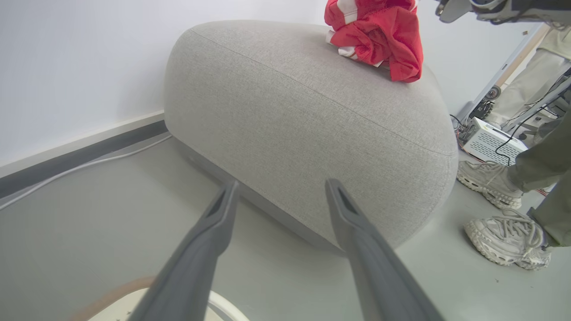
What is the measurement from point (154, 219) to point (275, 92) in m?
0.362

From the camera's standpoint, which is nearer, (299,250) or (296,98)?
(296,98)

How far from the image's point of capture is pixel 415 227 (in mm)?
330

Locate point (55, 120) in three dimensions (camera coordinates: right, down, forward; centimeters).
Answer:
(-47.0, -10.0, 41.4)

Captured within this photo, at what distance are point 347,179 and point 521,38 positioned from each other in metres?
1.493

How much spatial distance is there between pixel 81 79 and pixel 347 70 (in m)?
0.516

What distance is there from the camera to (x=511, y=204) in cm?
85.9

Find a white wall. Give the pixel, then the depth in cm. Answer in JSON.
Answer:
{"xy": [67, 67], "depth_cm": 38.2}

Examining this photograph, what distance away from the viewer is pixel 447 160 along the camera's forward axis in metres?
0.301

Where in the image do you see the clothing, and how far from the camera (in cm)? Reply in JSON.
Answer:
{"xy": [379, 35], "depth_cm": 34.0}

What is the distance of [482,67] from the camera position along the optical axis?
1.173 m

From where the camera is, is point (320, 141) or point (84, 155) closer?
point (320, 141)

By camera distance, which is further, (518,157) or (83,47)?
(518,157)

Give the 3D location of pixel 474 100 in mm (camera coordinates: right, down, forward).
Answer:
(1129, -418, 1270)

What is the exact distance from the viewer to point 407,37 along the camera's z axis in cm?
34.5

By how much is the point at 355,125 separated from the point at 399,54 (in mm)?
156

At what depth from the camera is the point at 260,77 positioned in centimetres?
33.9

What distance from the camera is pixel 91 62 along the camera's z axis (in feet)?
1.355

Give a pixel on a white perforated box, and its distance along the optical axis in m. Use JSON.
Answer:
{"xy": [488, 142], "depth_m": 1.139}

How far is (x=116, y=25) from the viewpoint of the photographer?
0.411 m
